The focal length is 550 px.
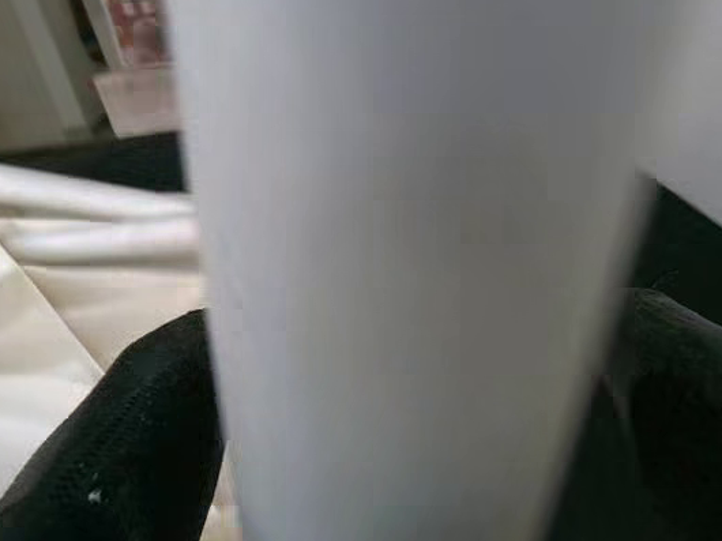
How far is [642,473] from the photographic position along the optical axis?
0.261 feet

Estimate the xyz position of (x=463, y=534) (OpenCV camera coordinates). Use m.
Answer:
(0.012, 0.031, 0.065)

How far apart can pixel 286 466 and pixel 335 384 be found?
0.044 feet

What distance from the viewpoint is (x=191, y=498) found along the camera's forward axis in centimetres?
7.1

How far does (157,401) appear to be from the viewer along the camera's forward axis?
69 millimetres

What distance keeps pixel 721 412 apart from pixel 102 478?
72mm

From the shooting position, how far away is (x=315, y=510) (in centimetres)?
6.6

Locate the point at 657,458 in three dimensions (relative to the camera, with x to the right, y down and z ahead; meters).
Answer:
(0.040, 0.026, 0.074)

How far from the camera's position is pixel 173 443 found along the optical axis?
0.070m

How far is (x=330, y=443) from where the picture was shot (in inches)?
2.48

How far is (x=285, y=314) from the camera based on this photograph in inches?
2.41

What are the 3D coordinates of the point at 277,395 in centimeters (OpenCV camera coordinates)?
(-1.0, 1.5, 6.5)

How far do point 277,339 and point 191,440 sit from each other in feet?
0.069

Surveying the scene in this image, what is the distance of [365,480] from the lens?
2.47 inches

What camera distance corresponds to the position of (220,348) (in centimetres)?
7.1

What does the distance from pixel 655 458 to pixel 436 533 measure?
1.32 inches

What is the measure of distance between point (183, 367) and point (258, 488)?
18 mm
